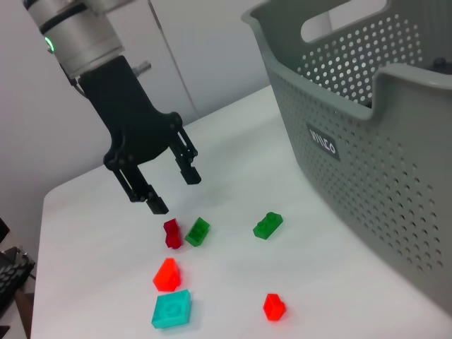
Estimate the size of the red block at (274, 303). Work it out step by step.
Physical size ≈ 2.0 cm
Edge pixels: (274, 294), (274, 320)
Size in pixels = 320 − 294 = 26 px
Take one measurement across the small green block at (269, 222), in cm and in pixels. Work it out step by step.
Physical size ≈ 3.3 cm
Edge pixels: (257, 236), (278, 214)
Size in pixels = √((278 − 257)² + (236 − 214)²) = 30 px
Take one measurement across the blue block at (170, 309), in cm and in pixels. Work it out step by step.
Physical size ≈ 3.4 cm
Edge pixels: (153, 313), (190, 305)
Size in pixels = √((190 − 153)² + (313 − 305)²) = 38 px
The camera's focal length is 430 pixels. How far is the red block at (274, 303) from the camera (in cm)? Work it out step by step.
Depth = focal length × physical size ÷ size in pixels = 430 × 2.0 ÷ 26 = 33.1 cm
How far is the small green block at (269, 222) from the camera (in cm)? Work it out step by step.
Depth = focal length × physical size ÷ size in pixels = 430 × 3.3 ÷ 30 = 47.3 cm
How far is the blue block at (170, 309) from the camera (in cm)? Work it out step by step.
Depth = focal length × physical size ÷ size in pixels = 430 × 3.4 ÷ 38 = 38.5 cm
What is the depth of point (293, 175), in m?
0.528
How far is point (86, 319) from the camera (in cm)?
44.3
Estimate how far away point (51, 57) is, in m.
0.699
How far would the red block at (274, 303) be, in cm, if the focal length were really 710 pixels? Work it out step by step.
Depth = focal length × physical size ÷ size in pixels = 710 × 2.0 ÷ 26 = 54.6 cm
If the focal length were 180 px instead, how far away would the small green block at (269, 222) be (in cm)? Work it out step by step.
Depth = focal length × physical size ÷ size in pixels = 180 × 3.3 ÷ 30 = 19.8 cm
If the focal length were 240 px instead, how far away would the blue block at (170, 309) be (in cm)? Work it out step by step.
Depth = focal length × physical size ÷ size in pixels = 240 × 3.4 ÷ 38 = 21.5 cm
